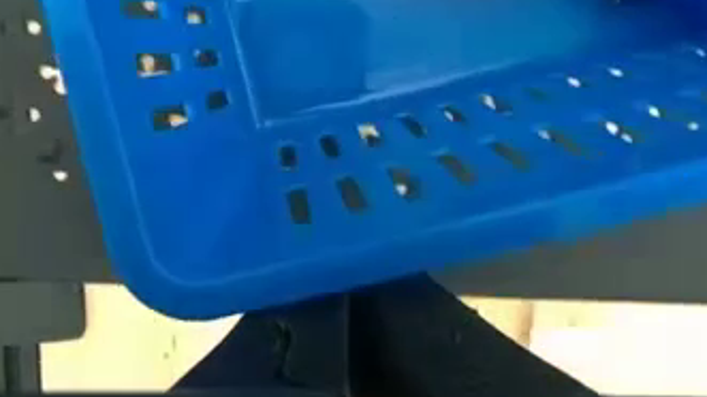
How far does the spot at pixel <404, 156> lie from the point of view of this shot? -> 107 mm
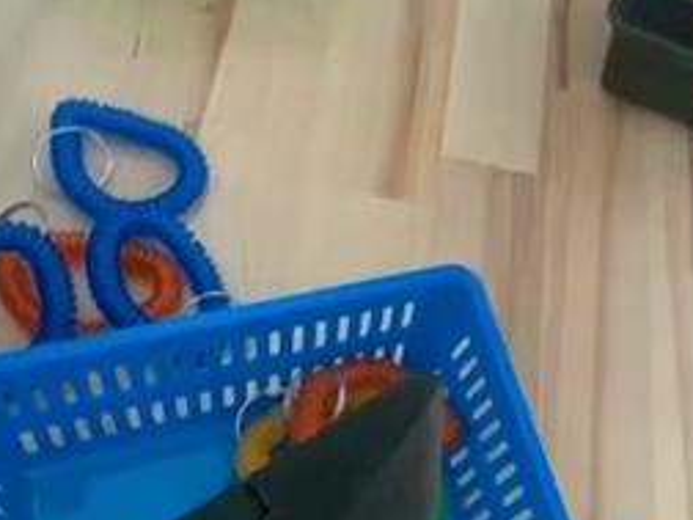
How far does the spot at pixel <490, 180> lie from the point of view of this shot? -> 365 mm
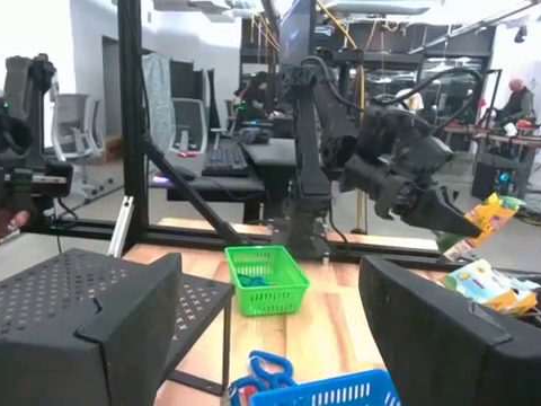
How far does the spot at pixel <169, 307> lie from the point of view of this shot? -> 90 mm
